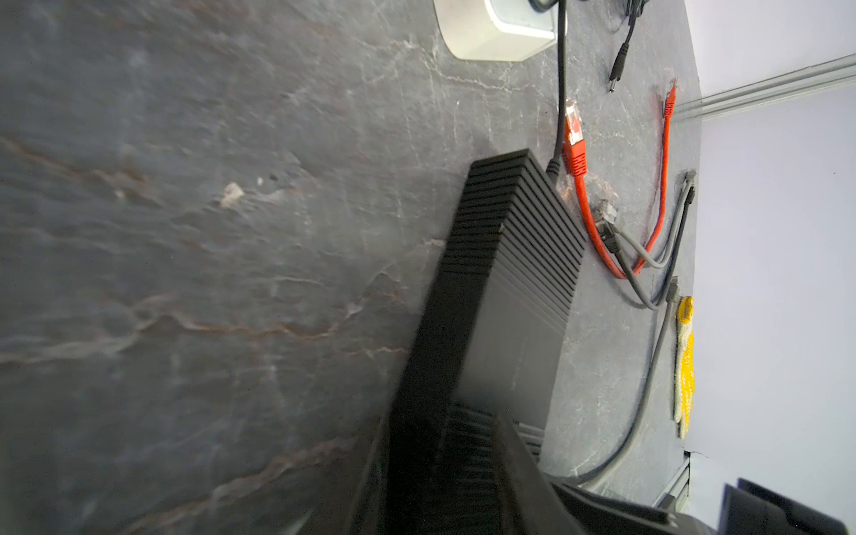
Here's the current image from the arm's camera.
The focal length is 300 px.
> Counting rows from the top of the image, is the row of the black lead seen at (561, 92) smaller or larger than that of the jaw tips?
smaller
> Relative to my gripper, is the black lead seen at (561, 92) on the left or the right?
right
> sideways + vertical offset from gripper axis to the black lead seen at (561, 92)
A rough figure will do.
8 centimetres to the right, 9 centimetres up
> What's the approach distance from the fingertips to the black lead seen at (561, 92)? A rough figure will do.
around 14 centimetres
